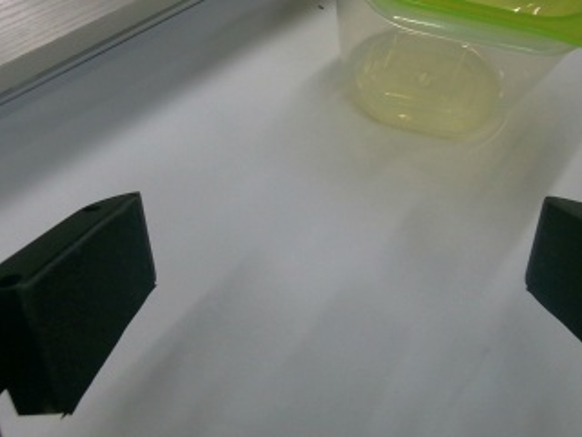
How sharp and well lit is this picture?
Dim and slightly blurry
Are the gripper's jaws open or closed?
The gripper is open, with its two jaws far apart.
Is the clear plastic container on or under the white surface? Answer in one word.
On
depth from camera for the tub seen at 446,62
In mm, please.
183 mm
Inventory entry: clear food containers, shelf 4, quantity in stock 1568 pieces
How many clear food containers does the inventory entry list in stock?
The entry lists 1568 pieces in stock.
